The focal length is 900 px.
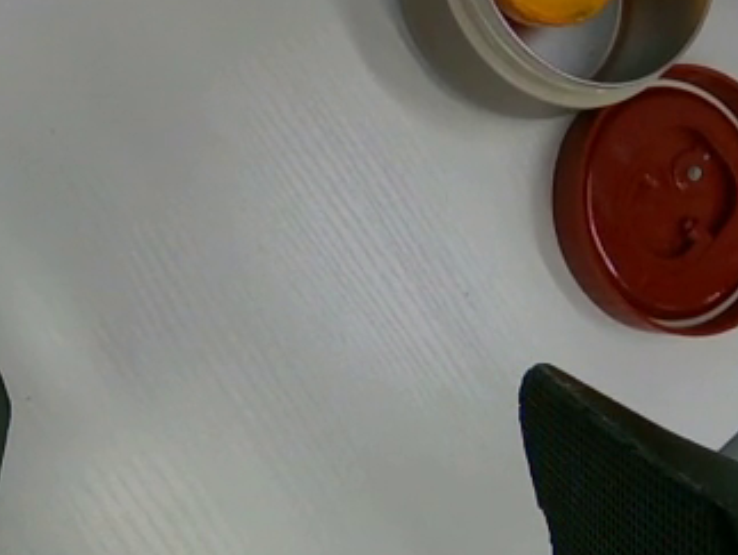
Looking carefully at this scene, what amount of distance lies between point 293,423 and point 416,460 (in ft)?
0.178

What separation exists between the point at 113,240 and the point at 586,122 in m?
0.201

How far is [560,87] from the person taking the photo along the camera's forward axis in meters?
0.335

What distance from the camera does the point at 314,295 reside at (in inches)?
13.46

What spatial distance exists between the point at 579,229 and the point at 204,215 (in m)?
0.154

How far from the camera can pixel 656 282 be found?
0.399m

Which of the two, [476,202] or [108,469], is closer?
[108,469]

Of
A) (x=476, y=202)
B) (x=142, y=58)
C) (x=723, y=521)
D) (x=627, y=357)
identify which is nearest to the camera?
(x=723, y=521)

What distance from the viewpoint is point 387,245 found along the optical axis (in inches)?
14.00

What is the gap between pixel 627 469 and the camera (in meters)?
0.111

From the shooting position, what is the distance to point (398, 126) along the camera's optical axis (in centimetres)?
36.0

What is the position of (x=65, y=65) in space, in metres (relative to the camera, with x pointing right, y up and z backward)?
(-0.107, 0.075, -0.305)

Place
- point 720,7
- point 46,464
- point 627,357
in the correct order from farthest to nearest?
1. point 720,7
2. point 627,357
3. point 46,464

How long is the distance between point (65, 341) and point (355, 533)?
0.133 metres

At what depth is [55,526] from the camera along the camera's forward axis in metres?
0.297

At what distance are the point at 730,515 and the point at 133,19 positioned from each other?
281 millimetres

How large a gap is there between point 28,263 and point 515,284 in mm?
195

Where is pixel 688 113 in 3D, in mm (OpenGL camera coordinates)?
(137, 71, -408)

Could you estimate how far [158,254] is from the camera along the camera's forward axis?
317 mm

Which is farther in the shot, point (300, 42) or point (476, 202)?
point (476, 202)

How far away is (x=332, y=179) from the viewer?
1.137ft

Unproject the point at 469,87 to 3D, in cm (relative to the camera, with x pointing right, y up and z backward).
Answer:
(3.9, 7.5, -36.0)

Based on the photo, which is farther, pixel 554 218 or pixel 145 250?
pixel 554 218
